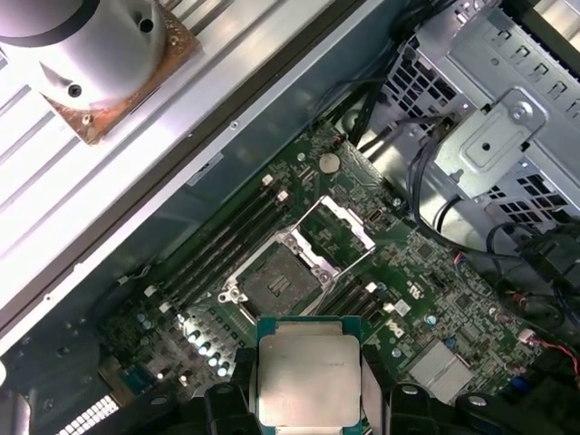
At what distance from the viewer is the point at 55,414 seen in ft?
0.774

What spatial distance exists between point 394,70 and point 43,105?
0.355 metres

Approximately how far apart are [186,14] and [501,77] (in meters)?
0.312

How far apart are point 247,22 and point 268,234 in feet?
0.746

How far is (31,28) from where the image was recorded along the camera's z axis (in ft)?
0.869

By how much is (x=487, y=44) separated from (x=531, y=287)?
8.60 inches

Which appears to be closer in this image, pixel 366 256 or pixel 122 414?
pixel 122 414

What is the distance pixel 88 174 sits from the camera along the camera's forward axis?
0.368 meters

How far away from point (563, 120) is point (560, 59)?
47mm

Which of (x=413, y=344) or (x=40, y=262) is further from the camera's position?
(x=40, y=262)

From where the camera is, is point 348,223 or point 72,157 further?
point 72,157

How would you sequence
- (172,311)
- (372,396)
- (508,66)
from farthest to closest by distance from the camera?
(172,311), (508,66), (372,396)

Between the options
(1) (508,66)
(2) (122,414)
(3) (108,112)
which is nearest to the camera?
(2) (122,414)

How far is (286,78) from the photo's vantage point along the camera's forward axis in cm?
19.7

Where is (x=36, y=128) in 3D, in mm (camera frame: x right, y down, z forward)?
(-262, -97, 371)

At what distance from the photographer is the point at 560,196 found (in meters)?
0.265

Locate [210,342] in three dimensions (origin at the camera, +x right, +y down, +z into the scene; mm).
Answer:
(-72, 112, 334)

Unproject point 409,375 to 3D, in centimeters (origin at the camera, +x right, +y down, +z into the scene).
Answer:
(11.1, 14.2, 32.9)

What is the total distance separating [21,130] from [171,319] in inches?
10.10

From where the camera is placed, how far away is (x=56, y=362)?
24.1cm

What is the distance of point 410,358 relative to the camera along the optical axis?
0.332 meters

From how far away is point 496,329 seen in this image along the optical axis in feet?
1.091

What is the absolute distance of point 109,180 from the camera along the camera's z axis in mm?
367
